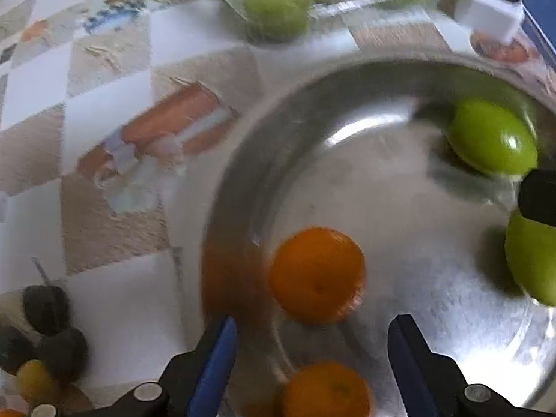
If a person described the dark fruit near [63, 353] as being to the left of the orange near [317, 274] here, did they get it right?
Yes

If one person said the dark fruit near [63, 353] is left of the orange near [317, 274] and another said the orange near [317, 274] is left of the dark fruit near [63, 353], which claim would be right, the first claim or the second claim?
The first claim

